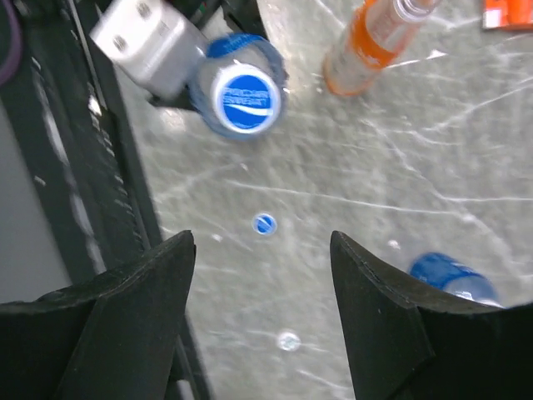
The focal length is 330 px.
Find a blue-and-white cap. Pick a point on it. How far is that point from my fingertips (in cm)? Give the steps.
Where the fingertips would meet: pixel (260, 238), depth: about 14.9 cm
Blue-and-white cap: pixel (245, 95), depth: about 14.9 cm
Forward = object depth - fingertip depth = 14.9 - 14.9 = 0.0 cm
Right of the fingertips: about -0.7 cm
Down from the fingertips: about -6.5 cm
Distance = sqrt(forward^2 + right^2 + down^2) = sqrt(0.0^2 + (-0.7)^2 + (-6.5)^2) = 6.5 cm
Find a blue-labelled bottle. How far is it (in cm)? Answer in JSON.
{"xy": [437, 270], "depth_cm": 33.5}
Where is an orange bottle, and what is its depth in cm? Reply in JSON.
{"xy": [381, 28], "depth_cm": 24.5}
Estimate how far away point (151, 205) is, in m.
0.453
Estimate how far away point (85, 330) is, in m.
0.064
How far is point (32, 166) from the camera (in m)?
0.433
